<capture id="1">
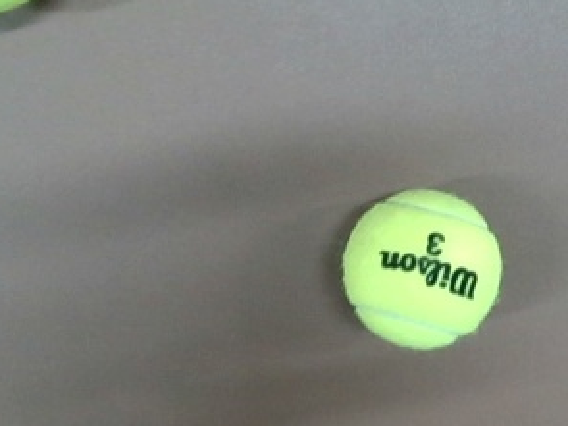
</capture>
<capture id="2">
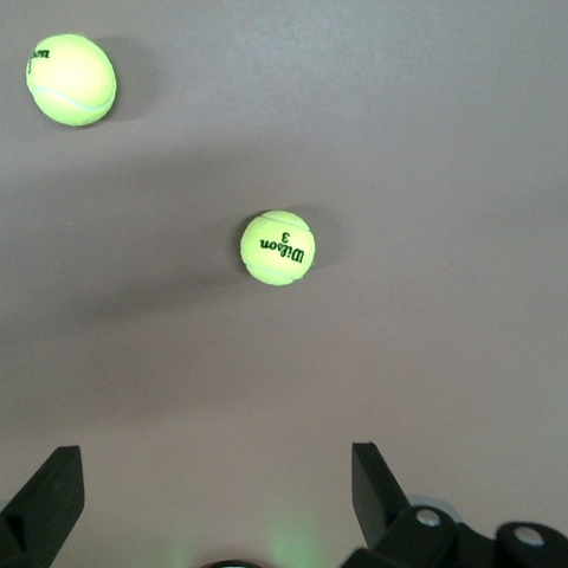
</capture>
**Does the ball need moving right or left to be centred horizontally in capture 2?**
Right

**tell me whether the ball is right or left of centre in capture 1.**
Right

